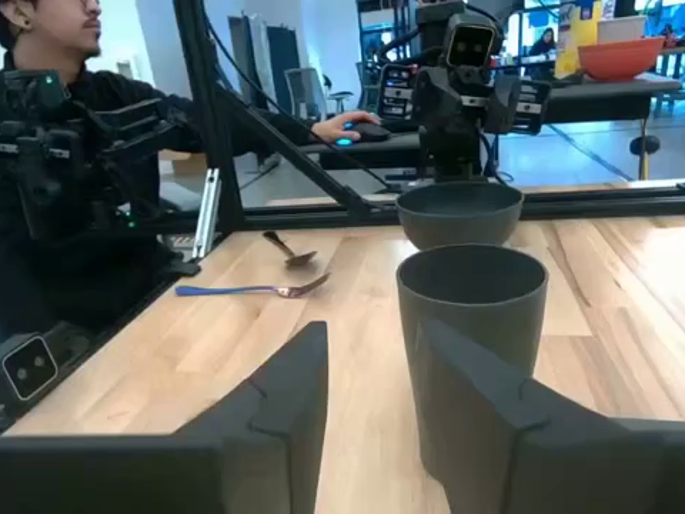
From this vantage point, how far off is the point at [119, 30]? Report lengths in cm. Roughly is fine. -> 444cm.
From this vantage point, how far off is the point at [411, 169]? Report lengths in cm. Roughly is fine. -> 104cm.
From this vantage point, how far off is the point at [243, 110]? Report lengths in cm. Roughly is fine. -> 70cm.
